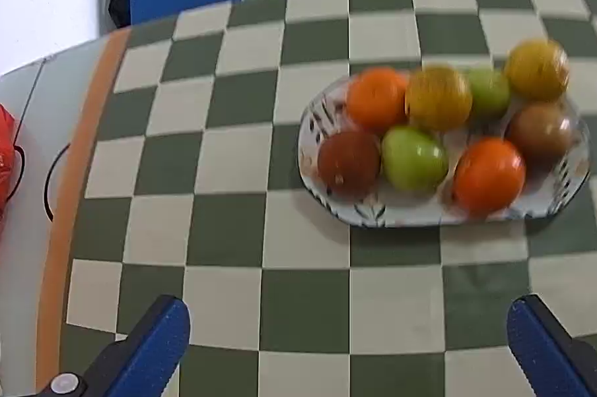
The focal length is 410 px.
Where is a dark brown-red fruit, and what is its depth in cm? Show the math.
Pixel: (347, 157)
Endpoints: (349, 131), (349, 196)
Apparent size = 196 − 131 = 65 px
True size ≈ 5.3 cm
Distance = focal length × true size ÷ apparent size = 410 × 5.3 ÷ 65 = 33.4 cm
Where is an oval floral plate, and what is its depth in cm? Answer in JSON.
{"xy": [549, 190], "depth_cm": 33.4}
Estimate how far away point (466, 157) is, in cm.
31.3
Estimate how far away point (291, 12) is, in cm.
47.3
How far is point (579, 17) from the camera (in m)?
0.426
